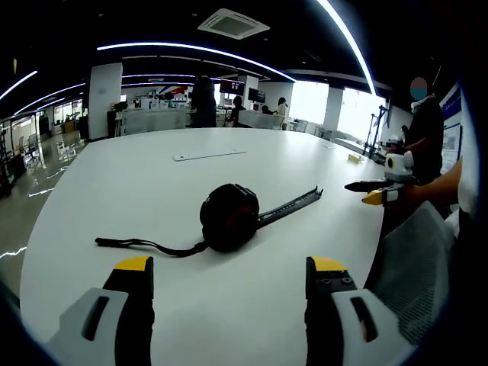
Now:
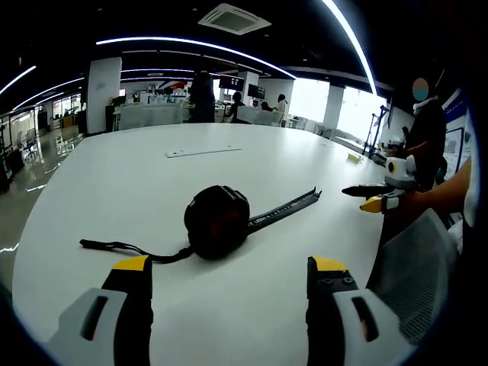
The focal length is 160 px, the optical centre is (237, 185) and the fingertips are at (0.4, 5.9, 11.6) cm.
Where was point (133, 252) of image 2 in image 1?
[150, 247]
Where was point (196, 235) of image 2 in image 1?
[210, 230]
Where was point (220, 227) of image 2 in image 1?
[234, 221]
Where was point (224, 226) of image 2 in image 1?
[236, 220]
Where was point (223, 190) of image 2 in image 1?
[235, 187]
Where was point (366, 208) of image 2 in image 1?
[367, 201]
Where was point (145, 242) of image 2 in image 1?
[161, 238]
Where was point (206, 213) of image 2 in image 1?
[220, 209]
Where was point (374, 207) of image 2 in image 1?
[375, 199]
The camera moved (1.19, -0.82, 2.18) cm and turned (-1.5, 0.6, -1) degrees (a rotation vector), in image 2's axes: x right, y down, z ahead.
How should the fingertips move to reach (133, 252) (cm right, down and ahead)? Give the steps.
In image 1: (150, 247)
Lens distortion: too large to triangulate
Depth by eye ≈ 17.4 cm
Right of the camera ≈ -14.6 cm
Down from the camera ≈ 9.3 cm
From the fingertips = (right, down, depth) - fingertips = (-14.6, 9.3, 17.4) - (0.4, 5.9, 11.6) = (-15.0, 3.4, 5.8) cm
Between the fingers? no
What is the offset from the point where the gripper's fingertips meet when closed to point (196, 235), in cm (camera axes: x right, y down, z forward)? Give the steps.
In image 1: (210, 230)
Lens distortion: too large to triangulate
Depth by eye ≈ 18.6 cm
Right of the camera ≈ -5.1 cm
Down from the camera ≈ 6.2 cm
From the fingertips = (right, down, depth) - fingertips = (-5.1, 6.2, 18.6) - (0.4, 5.9, 11.6) = (-5.5, 0.3, 7.0) cm
Between the fingers? no
